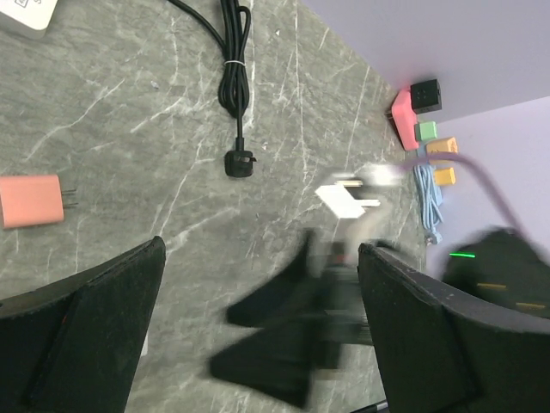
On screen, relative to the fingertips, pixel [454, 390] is lower.
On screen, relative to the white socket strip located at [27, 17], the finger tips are lower.
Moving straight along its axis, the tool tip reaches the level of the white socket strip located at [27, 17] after 218 mm.
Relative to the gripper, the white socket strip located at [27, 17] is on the left.
